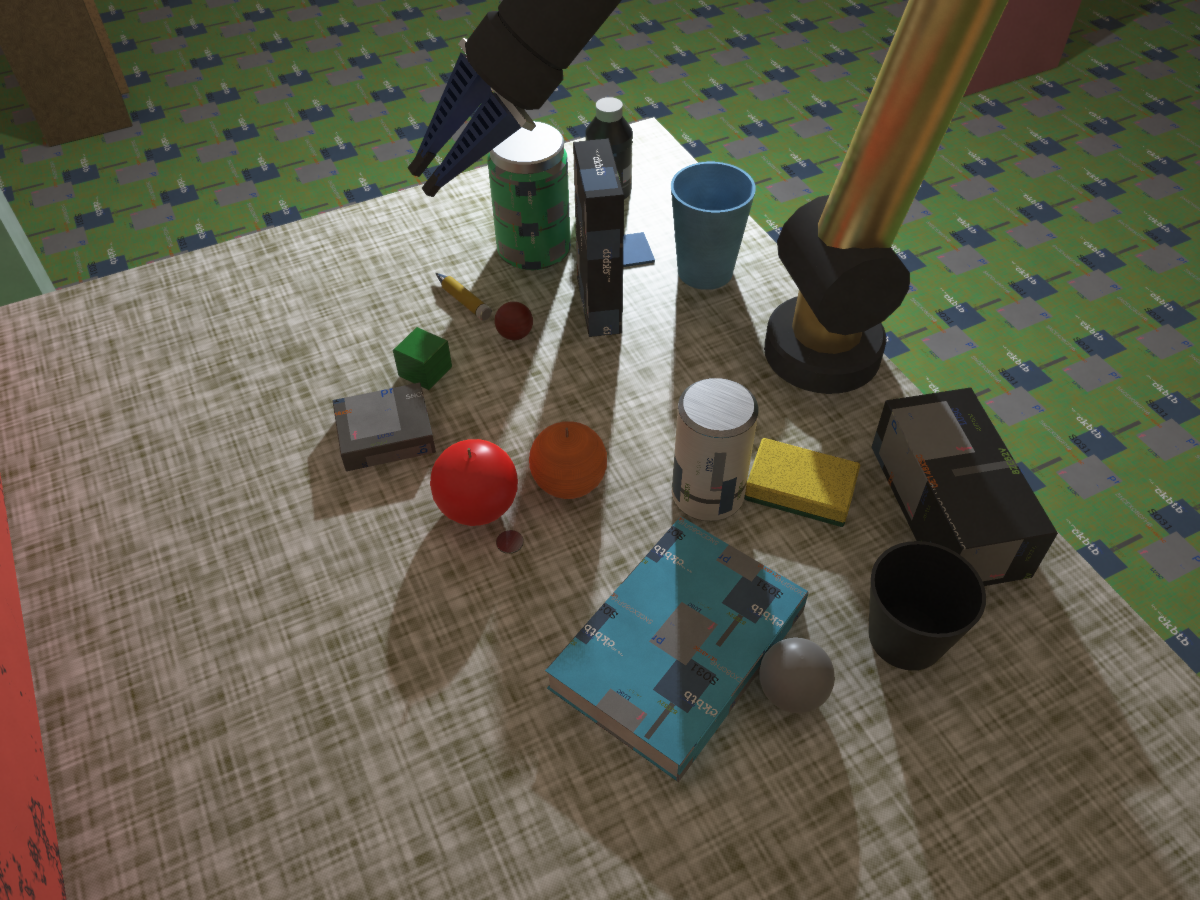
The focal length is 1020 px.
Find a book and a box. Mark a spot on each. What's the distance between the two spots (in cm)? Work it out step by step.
Book: at (676, 645), depth ~ 79.5 cm
Box: at (962, 484), depth ~ 84.9 cm
Gap across the image ~ 27.3 cm
Depth gap = 84.9 - 79.5 = 5.4 cm
Straight-line distance = sqrt(gap across the image**2 + depth gap**2) = sqrt(27.3**2 + 5.4**2) = 27.8 cm
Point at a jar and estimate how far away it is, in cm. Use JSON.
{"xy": [531, 198], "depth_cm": 105.2}
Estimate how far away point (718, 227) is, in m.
1.033
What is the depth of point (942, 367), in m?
1.997
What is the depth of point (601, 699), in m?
0.766
